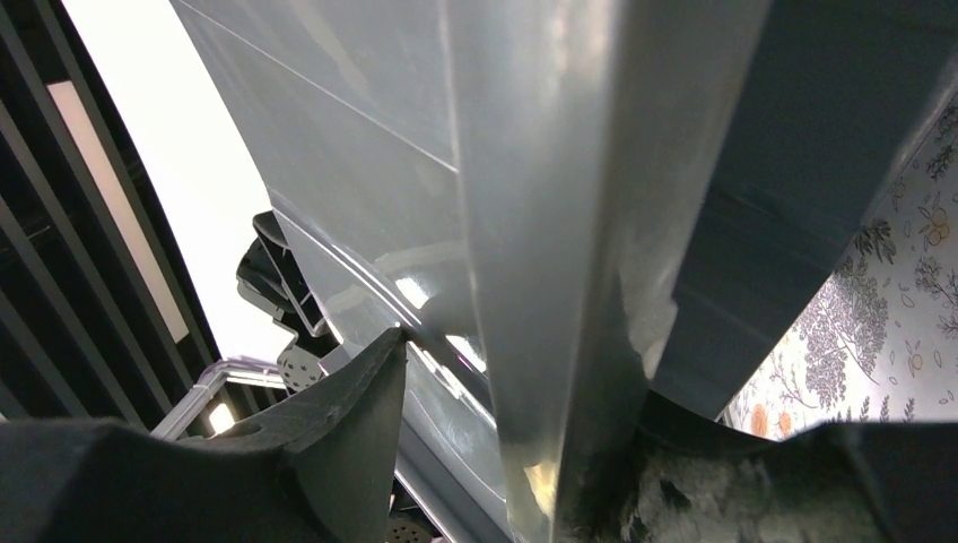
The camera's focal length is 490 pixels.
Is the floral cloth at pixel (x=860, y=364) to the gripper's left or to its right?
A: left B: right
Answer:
B: right
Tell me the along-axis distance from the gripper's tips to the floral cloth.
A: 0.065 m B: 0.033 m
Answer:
A: 0.065 m
